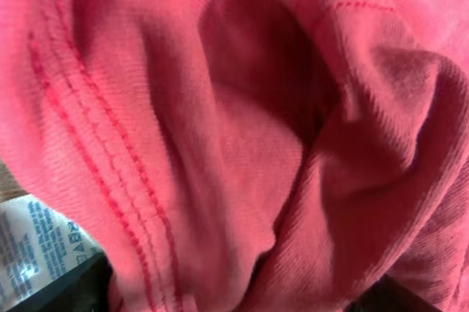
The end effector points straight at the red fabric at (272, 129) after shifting thirteen millimetres to the right and forty-two millimetres up.
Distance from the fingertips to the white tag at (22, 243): fifty-six millimetres.
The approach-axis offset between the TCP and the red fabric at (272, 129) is eight millimetres.
